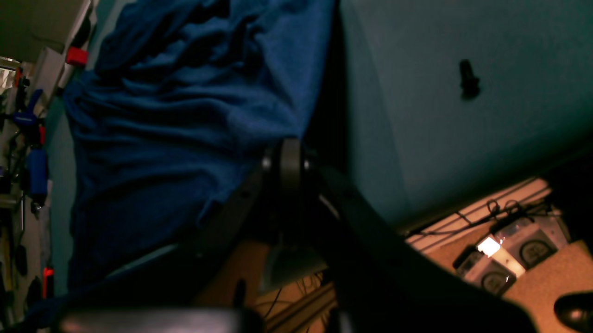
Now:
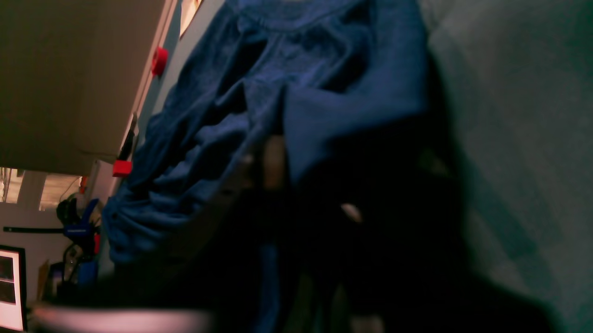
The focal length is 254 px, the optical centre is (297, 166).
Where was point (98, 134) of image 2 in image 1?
[49, 15]
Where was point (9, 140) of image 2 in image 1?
out of view
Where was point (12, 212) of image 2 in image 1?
out of view
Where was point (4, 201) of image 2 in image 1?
out of view
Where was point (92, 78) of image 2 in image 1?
out of view
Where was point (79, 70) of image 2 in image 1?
out of view
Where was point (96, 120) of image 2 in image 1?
out of view
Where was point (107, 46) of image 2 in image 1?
out of view
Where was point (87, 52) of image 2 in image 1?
out of view
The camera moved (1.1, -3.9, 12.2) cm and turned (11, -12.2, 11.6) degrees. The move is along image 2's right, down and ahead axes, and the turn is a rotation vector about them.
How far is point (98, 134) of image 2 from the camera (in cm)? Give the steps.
Match in image 1: (49, 15)
Lens distortion: too large to triangulate
Depth ≈ 68.5 cm
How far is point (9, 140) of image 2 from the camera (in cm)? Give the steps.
Match in image 1: out of view, so can't triangulate
Depth ≈ 63.0 cm
